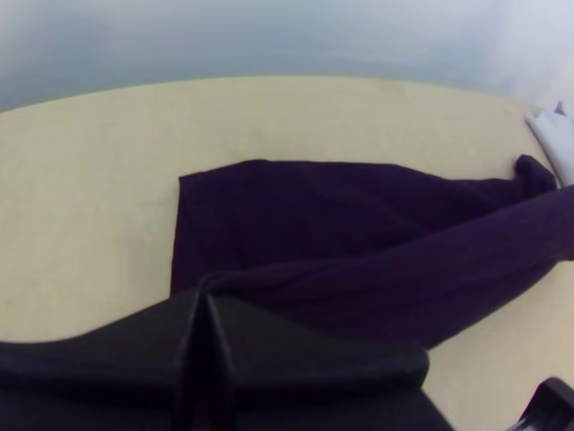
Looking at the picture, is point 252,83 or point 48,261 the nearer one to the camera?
point 48,261

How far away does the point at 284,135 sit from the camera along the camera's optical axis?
30.5cm

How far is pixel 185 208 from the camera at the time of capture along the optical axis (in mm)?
239

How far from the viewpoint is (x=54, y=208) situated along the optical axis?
0.699ft

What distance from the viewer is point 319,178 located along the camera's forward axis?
0.29m

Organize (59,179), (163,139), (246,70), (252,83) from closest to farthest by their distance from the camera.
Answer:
(59,179) < (163,139) < (252,83) < (246,70)

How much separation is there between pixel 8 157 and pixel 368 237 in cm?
33.6

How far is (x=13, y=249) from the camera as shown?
0.618 ft

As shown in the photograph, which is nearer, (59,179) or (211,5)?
(59,179)

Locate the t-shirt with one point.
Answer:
(309, 207)

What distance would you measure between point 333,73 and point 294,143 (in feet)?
0.97

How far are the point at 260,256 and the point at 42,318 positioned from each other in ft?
0.56

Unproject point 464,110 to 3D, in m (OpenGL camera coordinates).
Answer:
(0.287, 0.155, -0.435)

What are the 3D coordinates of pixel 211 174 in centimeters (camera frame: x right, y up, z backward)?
(-6.0, 3.3, -25.7)

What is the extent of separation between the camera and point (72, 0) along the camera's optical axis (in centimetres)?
26.1

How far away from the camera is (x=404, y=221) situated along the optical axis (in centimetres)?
29.2

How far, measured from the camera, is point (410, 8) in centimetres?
43.8

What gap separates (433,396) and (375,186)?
0.651ft
